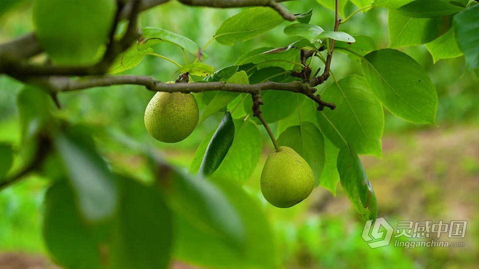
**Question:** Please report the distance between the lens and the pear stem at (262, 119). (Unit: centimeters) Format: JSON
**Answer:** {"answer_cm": 83.1}

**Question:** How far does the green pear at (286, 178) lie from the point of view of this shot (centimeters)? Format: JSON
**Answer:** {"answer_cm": 85.4}

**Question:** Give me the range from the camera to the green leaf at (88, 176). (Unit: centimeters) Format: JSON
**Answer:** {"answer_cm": 51.3}

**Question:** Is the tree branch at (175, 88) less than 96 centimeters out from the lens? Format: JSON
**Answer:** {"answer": true}

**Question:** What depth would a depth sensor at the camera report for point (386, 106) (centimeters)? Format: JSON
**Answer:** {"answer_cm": 97.4}

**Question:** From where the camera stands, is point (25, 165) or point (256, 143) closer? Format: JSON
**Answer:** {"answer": "point (25, 165)"}

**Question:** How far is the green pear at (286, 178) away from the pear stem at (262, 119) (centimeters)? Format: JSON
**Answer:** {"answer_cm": 7.9}

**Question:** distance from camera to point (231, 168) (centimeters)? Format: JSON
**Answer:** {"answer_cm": 93.4}

